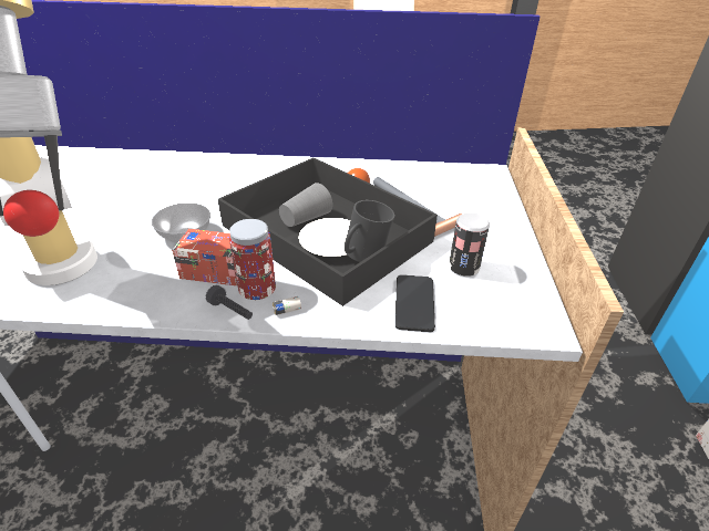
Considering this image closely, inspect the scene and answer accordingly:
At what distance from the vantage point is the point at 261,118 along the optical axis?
143.4 cm

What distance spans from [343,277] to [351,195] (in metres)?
0.39

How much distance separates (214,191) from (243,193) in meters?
0.17

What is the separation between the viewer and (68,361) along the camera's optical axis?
201.8 centimetres

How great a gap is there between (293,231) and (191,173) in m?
0.43

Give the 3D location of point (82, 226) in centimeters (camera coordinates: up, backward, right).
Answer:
(9.3, -114.3, -64.3)

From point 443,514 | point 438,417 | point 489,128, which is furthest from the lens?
point 438,417

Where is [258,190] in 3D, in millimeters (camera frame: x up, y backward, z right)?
(182, -1179, -234)

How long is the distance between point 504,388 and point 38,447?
1610 millimetres

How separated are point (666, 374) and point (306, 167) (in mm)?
1756

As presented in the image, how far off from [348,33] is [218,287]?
77.9 centimetres

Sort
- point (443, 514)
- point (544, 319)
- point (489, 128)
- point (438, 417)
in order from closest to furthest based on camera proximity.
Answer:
point (544, 319) → point (489, 128) → point (443, 514) → point (438, 417)

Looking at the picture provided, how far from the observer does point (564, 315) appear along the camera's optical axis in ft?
3.05

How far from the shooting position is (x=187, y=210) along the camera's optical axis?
44.98 inches

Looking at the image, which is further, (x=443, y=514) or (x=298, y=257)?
(x=443, y=514)

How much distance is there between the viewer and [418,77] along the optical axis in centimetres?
133.3

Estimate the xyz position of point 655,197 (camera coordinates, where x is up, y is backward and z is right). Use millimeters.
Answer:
(304, -2159, 1343)

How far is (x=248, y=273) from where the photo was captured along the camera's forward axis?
90.2 centimetres

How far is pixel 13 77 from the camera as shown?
54.0 centimetres

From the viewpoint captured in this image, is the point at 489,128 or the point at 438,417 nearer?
the point at 489,128

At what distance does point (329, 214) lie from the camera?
3.922ft

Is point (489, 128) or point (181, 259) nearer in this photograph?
point (181, 259)

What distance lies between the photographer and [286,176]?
122.7cm
